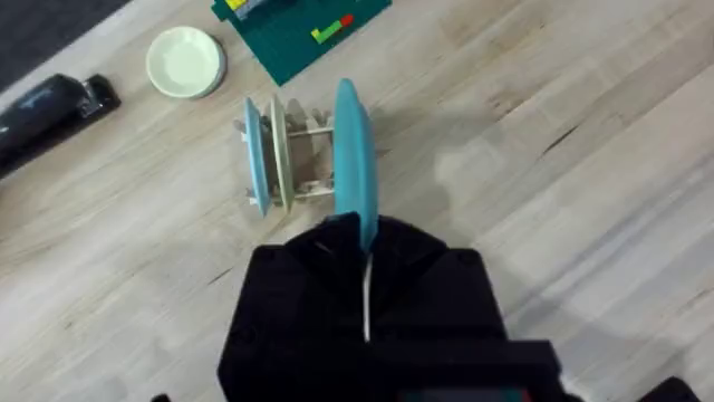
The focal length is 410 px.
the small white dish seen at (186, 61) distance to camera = 44.9 centimetres
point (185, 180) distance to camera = 45.7 centimetres
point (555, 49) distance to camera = 46.1 centimetres
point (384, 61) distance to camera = 46.1 centimetres
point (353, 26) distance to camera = 46.0 centimetres
